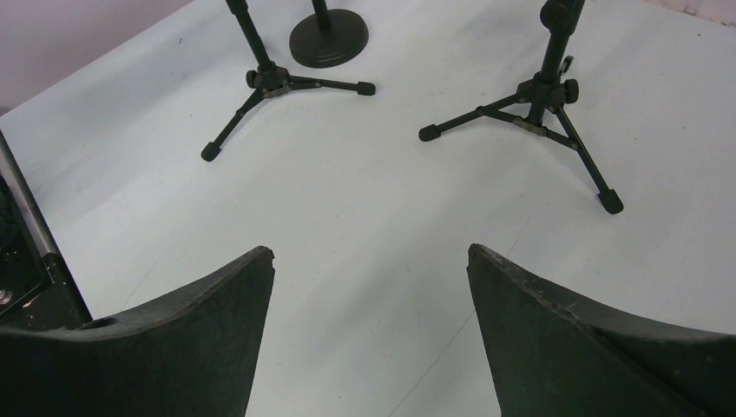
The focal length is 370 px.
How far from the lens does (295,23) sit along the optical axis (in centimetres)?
55.3

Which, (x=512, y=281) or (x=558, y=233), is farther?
(x=558, y=233)

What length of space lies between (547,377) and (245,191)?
1.219ft

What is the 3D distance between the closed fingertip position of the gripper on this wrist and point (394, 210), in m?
0.218

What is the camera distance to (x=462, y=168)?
0.378 meters

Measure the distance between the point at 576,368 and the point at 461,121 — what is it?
339mm

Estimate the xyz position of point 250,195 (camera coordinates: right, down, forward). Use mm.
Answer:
(-130, -15, 401)

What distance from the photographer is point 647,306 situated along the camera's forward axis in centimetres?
28.7

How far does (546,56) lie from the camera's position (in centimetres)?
30.6

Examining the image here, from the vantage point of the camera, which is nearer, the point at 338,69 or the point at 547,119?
the point at 547,119

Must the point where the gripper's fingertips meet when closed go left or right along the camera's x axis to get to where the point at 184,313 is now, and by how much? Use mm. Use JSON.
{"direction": "left", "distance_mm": 40}

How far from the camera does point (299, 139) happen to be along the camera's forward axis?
0.432 m

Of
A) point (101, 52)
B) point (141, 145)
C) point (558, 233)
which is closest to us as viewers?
point (558, 233)

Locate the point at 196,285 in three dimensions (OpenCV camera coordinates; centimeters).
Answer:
(-4.7, 2.0, 10.1)

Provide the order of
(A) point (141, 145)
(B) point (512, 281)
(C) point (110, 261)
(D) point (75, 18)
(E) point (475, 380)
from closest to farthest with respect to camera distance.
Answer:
(B) point (512, 281)
(E) point (475, 380)
(C) point (110, 261)
(A) point (141, 145)
(D) point (75, 18)

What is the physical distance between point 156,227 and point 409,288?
27.9 centimetres

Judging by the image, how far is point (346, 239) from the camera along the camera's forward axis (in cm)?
35.8

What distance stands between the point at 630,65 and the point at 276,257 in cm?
43.7

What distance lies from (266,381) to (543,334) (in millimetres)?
274

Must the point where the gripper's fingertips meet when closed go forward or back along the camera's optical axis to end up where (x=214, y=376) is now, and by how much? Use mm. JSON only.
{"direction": "back", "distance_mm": 57}

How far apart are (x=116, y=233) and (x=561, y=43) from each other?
0.467m

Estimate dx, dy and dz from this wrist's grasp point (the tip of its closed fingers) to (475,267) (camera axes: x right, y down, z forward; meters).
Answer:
(0.039, 0.004, -0.010)

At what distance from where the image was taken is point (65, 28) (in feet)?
1.923

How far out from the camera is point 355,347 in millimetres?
306

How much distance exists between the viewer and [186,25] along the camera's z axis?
1.964 feet

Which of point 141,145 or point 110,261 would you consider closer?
point 110,261

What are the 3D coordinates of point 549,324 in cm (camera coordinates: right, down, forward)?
(4.0, 2.6, 8.3)
